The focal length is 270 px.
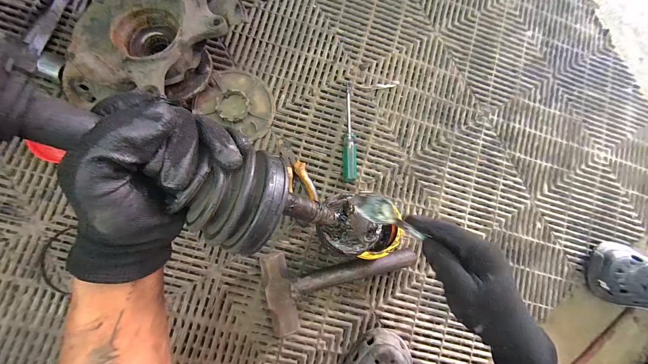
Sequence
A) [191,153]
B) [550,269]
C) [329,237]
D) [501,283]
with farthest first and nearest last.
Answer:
1. [550,269]
2. [329,237]
3. [501,283]
4. [191,153]

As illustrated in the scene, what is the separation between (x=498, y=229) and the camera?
53.7 centimetres

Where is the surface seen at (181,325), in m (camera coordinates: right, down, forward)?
(-0.230, 0.232, 0.441)

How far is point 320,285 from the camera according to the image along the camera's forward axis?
44.1cm

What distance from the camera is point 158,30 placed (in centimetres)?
40.1

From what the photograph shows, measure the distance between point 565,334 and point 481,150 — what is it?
392 millimetres

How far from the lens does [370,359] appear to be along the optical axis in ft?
1.413

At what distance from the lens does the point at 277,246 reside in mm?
478

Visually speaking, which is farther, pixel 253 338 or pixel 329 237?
pixel 253 338

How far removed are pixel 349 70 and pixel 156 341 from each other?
1.622 ft

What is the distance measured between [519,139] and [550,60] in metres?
0.194

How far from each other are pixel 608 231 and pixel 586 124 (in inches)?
8.90

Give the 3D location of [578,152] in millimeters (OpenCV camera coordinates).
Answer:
(538, -63, 576)

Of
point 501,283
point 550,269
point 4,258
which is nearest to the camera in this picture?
point 501,283

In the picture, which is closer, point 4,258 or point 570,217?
point 4,258

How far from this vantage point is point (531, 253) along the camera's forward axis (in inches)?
21.24

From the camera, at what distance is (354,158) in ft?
1.609

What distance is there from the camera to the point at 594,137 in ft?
1.898

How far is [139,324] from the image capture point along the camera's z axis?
20.2 cm

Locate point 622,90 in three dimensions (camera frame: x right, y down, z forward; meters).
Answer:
(0.656, -0.201, 0.598)

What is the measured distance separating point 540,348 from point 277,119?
1.514ft

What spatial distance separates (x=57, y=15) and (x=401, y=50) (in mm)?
596

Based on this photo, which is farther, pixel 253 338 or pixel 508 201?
pixel 508 201
